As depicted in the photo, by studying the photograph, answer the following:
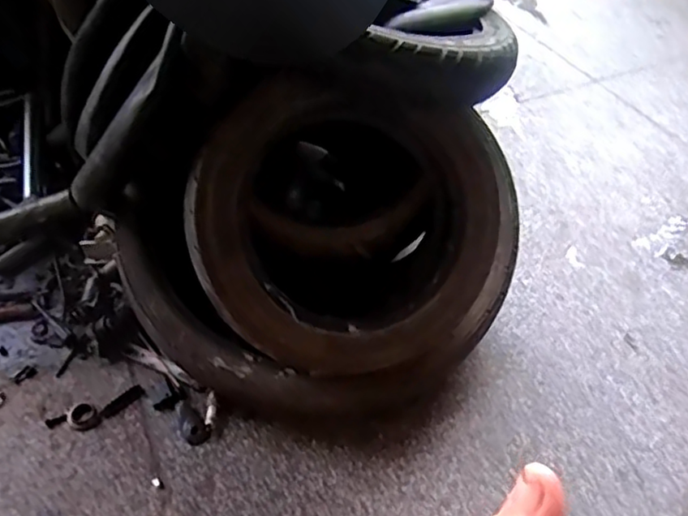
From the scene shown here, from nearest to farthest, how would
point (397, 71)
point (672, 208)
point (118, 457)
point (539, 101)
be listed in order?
point (397, 71) < point (118, 457) < point (672, 208) < point (539, 101)

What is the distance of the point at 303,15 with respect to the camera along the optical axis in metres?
0.679

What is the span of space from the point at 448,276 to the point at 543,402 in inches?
9.15

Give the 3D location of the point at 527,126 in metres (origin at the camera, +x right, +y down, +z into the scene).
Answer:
(0.375, -0.269, 1.276)

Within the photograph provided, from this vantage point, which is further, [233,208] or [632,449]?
[632,449]

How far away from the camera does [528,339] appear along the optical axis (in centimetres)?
89.6

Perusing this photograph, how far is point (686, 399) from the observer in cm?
82.7

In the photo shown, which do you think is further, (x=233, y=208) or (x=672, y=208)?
(x=672, y=208)

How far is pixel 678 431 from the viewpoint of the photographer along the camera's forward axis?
0.796 meters

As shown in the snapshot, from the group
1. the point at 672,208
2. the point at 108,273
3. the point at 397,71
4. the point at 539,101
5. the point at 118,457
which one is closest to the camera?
the point at 397,71

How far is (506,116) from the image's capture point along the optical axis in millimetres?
1293

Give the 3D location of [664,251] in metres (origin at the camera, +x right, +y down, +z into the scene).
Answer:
(0.521, -0.011, 1.016)

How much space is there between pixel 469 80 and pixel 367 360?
1.111ft

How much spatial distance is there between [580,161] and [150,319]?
84.0cm

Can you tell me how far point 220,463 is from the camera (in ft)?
2.452

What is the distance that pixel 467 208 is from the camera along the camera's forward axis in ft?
2.430

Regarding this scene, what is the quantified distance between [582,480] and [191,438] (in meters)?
0.475

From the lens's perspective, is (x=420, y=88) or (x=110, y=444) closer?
(x=420, y=88)

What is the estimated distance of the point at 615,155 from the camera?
3.917 ft

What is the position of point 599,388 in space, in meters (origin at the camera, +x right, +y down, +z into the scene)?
(0.343, 0.175, 0.839)

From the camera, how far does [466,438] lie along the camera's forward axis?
785 mm

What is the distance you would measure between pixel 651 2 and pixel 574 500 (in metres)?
1.466

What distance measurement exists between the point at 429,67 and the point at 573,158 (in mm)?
644
